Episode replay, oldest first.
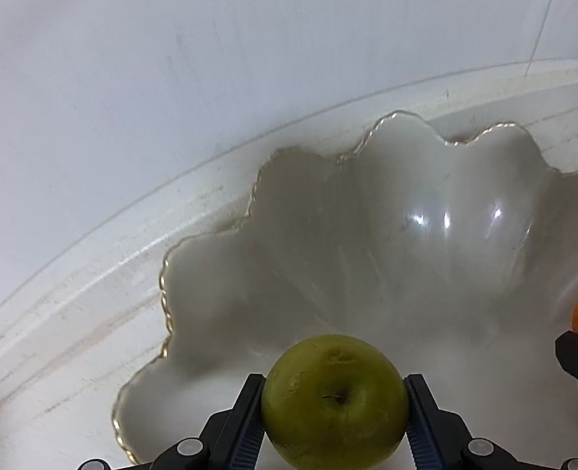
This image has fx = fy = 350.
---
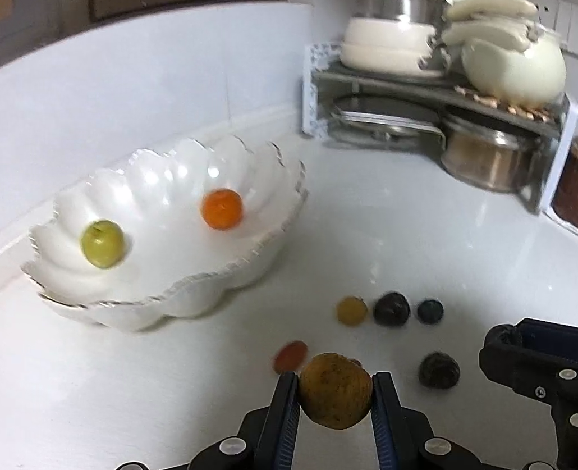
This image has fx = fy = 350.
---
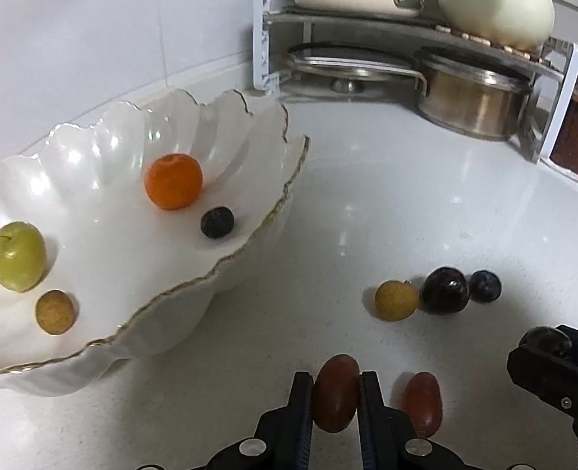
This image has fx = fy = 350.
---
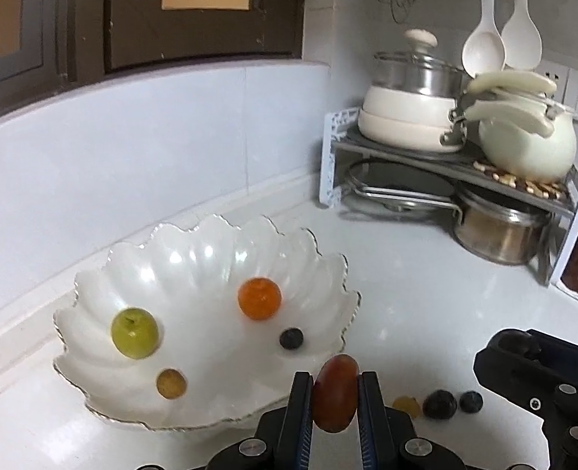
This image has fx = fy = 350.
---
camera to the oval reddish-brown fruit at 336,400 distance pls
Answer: 10.5 cm.
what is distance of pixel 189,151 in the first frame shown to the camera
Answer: 16.4 cm.
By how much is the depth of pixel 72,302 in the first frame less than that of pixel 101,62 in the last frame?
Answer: 17.8 cm.
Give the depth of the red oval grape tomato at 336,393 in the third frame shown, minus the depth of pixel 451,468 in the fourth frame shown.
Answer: 4.7 cm.
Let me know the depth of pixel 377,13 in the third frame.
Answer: 35.1 cm.
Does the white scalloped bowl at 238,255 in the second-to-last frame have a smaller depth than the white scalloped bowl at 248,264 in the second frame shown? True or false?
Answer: True.
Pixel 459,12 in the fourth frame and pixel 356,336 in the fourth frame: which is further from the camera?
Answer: Pixel 459,12 in the fourth frame.
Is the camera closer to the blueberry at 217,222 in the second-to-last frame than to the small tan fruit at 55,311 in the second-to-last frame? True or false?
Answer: False.
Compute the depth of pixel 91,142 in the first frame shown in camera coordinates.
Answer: 13.1 cm.
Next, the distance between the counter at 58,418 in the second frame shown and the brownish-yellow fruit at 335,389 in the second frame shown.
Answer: 23.8 cm.
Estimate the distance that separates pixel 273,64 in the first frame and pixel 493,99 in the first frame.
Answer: 16.6 cm.
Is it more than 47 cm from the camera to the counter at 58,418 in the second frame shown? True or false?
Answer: False.
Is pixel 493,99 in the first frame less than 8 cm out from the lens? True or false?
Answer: False.
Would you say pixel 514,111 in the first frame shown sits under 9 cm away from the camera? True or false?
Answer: False.
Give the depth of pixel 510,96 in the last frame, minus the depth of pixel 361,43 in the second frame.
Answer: -6.7 cm.
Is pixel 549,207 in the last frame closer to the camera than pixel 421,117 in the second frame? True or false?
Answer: True.
